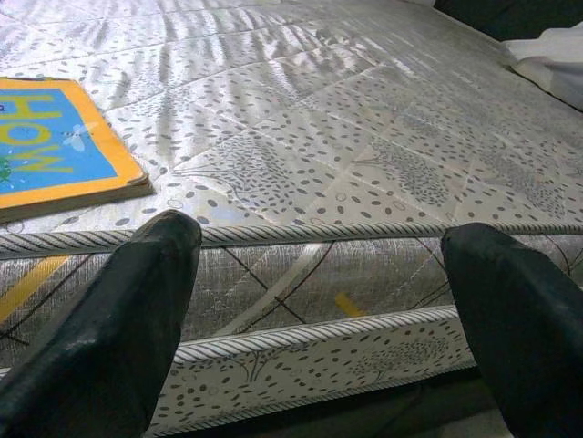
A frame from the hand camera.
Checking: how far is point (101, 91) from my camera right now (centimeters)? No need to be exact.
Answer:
34 cm
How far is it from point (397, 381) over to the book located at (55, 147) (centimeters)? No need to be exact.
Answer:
39 cm
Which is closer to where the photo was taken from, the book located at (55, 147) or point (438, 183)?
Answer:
the book located at (55, 147)
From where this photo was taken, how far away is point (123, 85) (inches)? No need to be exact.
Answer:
14 in
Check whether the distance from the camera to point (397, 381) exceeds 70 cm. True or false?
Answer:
false
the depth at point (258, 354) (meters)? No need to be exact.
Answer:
0.26 m
